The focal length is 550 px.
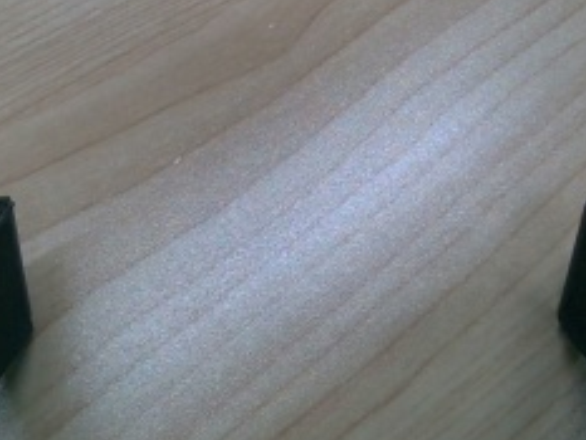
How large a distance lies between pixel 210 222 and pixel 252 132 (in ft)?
0.07

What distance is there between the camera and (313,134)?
0.369ft

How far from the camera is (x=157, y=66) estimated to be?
11.7cm

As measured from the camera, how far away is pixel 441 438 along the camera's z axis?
0.299ft

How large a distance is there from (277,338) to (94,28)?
80 mm

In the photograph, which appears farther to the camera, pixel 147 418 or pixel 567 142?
pixel 567 142

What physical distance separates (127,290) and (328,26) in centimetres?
7.3

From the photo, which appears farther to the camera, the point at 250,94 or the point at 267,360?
the point at 250,94

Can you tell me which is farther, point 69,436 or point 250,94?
point 250,94

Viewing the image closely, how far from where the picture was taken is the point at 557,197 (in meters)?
0.11

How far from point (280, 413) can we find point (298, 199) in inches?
1.56

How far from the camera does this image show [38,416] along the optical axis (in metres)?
0.09

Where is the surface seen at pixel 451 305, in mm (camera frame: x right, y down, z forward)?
(28, 15, 100)

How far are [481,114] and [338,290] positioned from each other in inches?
1.97

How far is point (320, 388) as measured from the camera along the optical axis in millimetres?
93

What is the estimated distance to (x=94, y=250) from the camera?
0.10m

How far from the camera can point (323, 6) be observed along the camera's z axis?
4.97 inches

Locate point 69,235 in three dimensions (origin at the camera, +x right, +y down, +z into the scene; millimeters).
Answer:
(-42, 3, 100)

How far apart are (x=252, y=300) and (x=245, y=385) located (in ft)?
0.05

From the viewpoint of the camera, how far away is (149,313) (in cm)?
9.6

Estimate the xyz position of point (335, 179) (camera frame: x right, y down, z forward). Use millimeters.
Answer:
(8, -8, 109)
